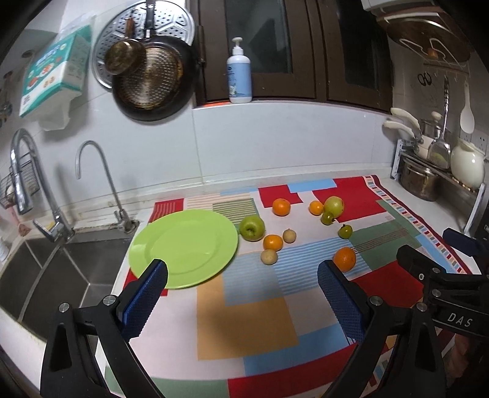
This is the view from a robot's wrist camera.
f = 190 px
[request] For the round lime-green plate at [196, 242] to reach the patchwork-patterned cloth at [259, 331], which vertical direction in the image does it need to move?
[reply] down
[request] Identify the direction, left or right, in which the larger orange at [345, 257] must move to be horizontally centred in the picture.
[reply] left
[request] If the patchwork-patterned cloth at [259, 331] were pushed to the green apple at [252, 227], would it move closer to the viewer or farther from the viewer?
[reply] farther
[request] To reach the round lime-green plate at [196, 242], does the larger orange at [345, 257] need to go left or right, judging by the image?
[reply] left
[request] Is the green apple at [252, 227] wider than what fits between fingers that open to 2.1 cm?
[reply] Yes
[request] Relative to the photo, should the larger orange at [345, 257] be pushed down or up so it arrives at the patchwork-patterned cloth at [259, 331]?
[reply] down
